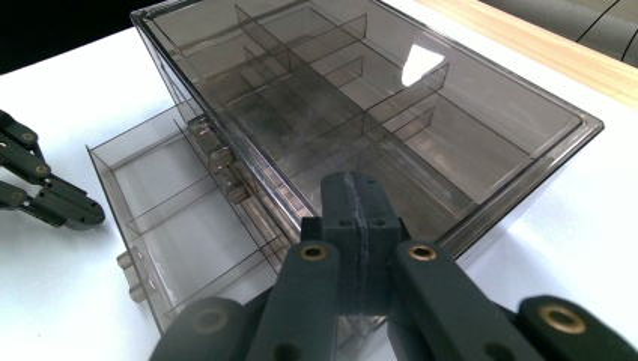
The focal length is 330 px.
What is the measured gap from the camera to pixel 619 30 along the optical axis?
1169mm

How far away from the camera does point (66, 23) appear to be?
0.552 m

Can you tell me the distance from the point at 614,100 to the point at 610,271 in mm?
172

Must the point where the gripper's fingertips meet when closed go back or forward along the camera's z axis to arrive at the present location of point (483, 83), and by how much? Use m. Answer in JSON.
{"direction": "forward", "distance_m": 0.063}

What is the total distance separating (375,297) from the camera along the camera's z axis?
0.257 ft

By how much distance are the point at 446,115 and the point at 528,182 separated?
9.2 centimetres

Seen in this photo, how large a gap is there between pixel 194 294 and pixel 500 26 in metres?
0.403

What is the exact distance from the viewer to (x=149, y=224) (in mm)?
238

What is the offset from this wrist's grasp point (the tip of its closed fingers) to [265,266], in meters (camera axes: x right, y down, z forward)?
(-0.044, 0.051, 0.103)

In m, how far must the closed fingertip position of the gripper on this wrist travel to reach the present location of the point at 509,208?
0.064

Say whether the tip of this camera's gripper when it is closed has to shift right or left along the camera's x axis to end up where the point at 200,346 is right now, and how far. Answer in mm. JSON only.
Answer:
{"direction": "left", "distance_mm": 27}

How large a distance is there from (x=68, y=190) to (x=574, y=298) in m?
0.322

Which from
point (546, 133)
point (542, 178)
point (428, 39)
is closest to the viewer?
point (542, 178)

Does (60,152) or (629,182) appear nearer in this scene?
(629,182)

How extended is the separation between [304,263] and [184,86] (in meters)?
0.141

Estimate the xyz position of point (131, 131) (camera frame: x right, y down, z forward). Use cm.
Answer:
(-16.9, -4.4, 29.5)

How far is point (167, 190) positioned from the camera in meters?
0.255

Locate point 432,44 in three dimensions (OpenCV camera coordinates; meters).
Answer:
(0.068, -0.081, 0.195)

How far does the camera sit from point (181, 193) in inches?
9.95

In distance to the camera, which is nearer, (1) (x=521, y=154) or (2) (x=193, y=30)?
(1) (x=521, y=154)

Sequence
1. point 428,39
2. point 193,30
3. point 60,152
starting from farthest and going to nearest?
1. point 60,152
2. point 193,30
3. point 428,39

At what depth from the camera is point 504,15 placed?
1.220 feet

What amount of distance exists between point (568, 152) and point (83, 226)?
275mm

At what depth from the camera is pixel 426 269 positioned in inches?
2.54

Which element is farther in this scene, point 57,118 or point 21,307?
point 57,118

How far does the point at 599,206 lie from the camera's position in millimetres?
226

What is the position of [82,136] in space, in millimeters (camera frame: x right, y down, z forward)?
(-216, -40, 296)
